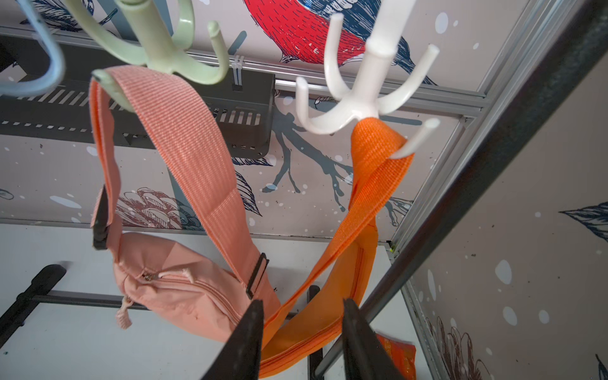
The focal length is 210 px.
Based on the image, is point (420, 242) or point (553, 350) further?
point (553, 350)

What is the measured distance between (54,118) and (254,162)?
0.319m

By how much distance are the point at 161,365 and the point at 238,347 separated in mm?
470

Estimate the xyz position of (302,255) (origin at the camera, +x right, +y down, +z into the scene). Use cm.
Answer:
(0.1, 17.5, 59.3)

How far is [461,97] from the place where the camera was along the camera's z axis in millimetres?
394

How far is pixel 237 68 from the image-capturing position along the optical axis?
33.8cm

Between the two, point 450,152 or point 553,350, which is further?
point 450,152

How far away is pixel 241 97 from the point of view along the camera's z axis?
370 millimetres

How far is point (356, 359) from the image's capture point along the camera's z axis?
0.238 feet

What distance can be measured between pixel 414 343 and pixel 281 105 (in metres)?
0.557

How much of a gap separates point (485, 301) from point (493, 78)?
378 mm

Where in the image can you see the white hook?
[358,98]

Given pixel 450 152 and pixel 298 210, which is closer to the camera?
pixel 450 152

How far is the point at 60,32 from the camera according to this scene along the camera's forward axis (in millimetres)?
318

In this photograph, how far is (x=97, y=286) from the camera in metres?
0.465

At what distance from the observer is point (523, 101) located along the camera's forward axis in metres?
0.093

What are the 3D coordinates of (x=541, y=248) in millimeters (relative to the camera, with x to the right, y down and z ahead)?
(340, 81, 302)

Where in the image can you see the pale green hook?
[164,55]

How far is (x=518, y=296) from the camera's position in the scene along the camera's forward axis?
32.7 centimetres
